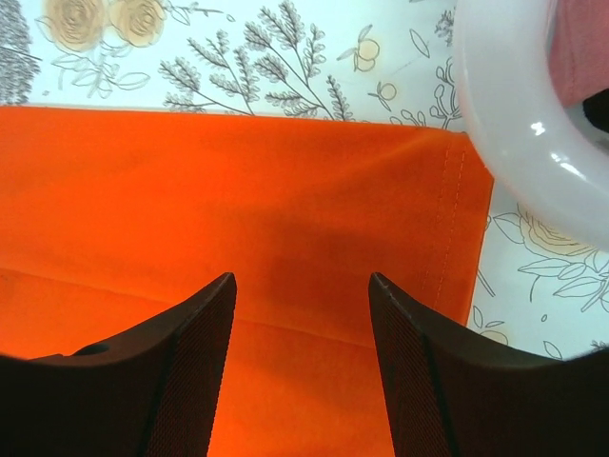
[request] Verify: TCP axis passes within 1.6 inches of the orange cloth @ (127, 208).
[reply] No.
[request] Tell me the along-axis distance from the gripper's tips to the orange cloth. No need to be exact.
[reply] 2 inches.
